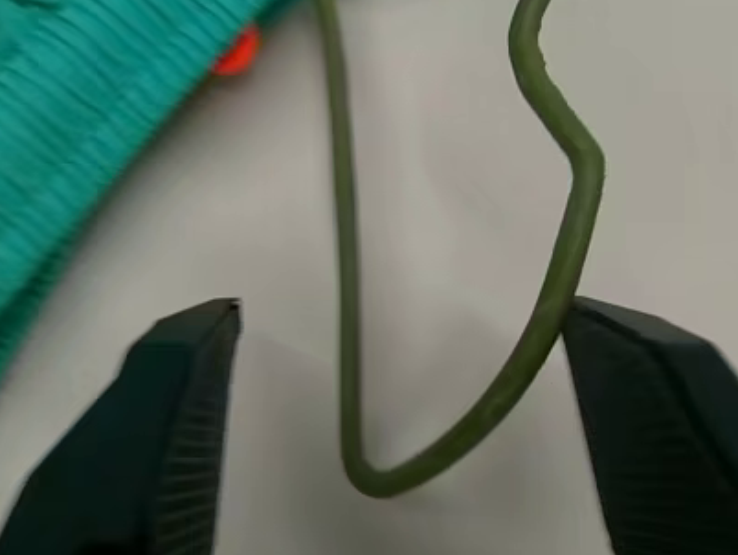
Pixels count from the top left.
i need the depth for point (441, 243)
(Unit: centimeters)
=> About 13.6 centimeters.
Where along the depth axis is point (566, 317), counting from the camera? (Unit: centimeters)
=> Maybe 9.7 centimeters.
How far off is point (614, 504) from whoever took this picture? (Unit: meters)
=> About 0.084 meters.
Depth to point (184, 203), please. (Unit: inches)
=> About 5.0 inches from the camera.
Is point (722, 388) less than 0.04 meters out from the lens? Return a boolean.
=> False
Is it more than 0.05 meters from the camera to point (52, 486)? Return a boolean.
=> True
